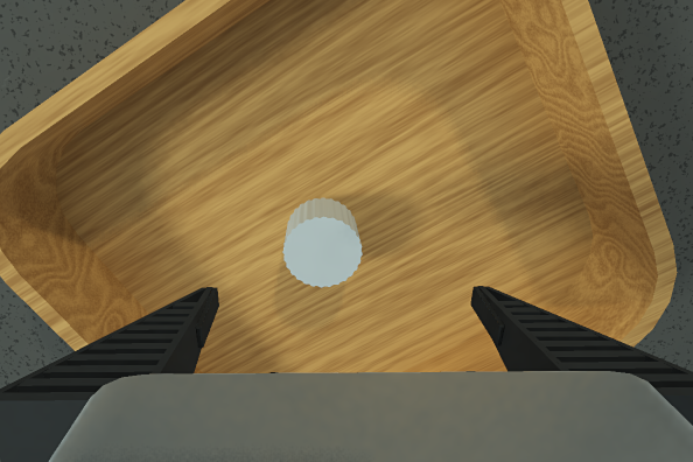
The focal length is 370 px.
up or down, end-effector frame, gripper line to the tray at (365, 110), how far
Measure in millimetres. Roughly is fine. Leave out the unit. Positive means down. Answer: -51
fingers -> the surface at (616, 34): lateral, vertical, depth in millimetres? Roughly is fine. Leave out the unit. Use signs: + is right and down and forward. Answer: 120, -83, 67
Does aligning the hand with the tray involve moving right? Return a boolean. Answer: True
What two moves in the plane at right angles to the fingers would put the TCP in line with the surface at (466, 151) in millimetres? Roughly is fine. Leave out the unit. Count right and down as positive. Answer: 60, -33
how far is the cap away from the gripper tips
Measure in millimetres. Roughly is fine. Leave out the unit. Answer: 41
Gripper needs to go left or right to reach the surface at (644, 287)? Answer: right
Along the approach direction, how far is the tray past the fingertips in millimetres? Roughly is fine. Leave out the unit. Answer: 64
